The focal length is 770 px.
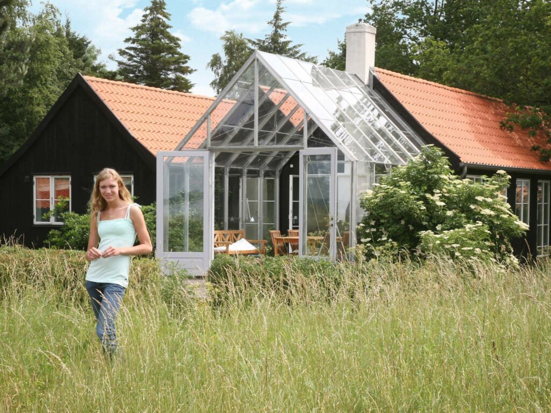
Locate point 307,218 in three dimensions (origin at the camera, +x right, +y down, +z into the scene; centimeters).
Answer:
(55, 20, 1317)

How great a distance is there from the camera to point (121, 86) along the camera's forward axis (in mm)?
20031

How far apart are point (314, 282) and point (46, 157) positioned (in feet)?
45.9

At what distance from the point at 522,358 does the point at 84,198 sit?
1510 cm

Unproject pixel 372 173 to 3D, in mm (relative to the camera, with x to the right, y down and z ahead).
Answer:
(1693, -571, 13508)

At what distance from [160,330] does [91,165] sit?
13.2 m

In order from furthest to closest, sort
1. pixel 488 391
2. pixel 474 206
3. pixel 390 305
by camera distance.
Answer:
pixel 474 206 > pixel 390 305 > pixel 488 391

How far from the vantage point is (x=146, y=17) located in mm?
46062

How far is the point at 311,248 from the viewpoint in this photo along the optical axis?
43.1ft

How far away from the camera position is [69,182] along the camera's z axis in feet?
63.8

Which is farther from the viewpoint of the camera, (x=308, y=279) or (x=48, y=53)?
(x=48, y=53)

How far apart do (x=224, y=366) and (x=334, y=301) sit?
6.64 feet

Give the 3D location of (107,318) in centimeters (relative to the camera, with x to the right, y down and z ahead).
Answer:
(-127, 84, 580)

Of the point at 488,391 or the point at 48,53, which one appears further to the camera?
the point at 48,53

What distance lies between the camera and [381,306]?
677cm

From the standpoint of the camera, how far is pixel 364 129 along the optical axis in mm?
14031

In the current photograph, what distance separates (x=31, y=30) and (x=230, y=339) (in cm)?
2561

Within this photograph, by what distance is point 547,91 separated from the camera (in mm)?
19656

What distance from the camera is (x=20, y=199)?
20.0 meters

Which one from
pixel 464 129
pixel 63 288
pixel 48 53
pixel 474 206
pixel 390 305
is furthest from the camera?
pixel 48 53

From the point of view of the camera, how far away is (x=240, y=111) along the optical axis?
14.0 meters

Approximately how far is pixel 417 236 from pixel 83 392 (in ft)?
29.5

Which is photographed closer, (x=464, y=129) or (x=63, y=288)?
(x=63, y=288)
